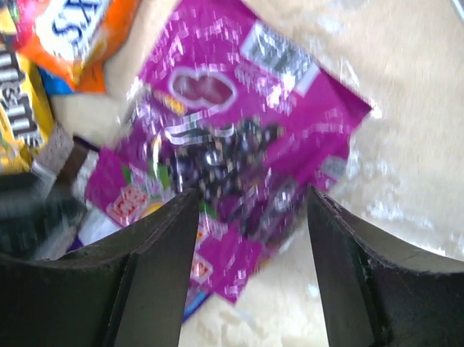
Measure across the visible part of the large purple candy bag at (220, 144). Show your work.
Real size ≈ 12.6 cm
Edge pixels: (138, 78), (297, 207)
Size in the image = sqrt((297 - 138)^2 + (207 - 78)^2) = 205 px
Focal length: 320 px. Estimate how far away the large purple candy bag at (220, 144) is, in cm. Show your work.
Depth = focal length * real size / size in the image = 320 * 12.6 / 205 = 19.7 cm
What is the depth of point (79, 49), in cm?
22.7
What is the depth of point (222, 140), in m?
0.19
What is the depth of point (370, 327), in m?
0.07
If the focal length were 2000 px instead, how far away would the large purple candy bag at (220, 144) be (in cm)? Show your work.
Depth = focal length * real size / size in the image = 2000 * 12.6 / 205 = 122.9 cm
